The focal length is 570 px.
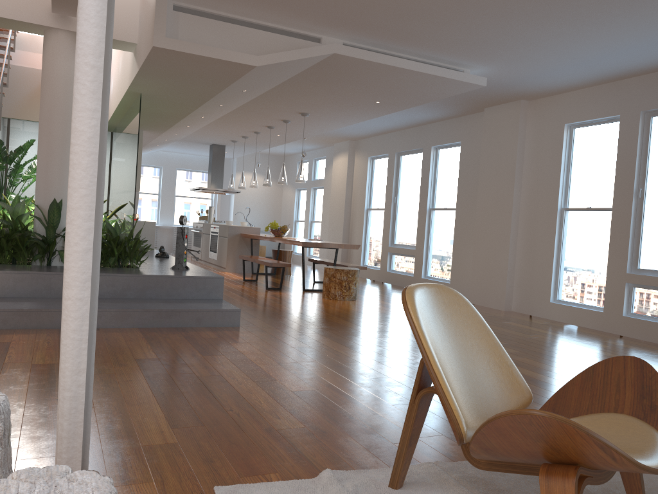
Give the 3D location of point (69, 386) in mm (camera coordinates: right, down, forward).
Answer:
(-820, 441, 1798)

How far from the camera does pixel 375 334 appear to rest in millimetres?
5010

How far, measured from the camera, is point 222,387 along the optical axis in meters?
3.10

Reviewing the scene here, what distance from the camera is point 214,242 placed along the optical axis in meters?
10.9

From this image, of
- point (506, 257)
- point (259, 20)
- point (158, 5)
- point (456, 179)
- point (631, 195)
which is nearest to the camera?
point (158, 5)

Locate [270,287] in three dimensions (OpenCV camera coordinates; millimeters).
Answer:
(-839, 580, 8226)

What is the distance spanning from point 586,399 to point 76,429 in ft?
5.50

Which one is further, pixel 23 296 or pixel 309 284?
pixel 309 284

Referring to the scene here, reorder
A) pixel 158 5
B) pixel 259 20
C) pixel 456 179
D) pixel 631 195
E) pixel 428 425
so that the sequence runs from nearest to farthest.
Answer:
pixel 428 425 → pixel 158 5 → pixel 259 20 → pixel 631 195 → pixel 456 179

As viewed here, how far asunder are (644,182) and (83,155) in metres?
5.76

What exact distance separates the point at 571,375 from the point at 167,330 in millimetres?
3035

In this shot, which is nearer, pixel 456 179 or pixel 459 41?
pixel 459 41

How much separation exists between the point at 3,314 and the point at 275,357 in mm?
2050

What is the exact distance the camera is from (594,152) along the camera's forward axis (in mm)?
6515

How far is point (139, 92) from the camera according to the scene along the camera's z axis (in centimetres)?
638

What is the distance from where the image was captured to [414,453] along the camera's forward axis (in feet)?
7.72

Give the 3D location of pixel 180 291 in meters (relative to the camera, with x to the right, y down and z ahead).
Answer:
(-1.38, 0.42, 5.30)

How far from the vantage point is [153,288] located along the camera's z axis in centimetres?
519

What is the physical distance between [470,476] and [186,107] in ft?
19.7

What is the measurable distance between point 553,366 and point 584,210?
2951 millimetres

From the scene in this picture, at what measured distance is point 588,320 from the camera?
20.8 ft

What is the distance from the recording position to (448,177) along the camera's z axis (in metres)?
8.93

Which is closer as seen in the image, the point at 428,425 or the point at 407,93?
the point at 428,425
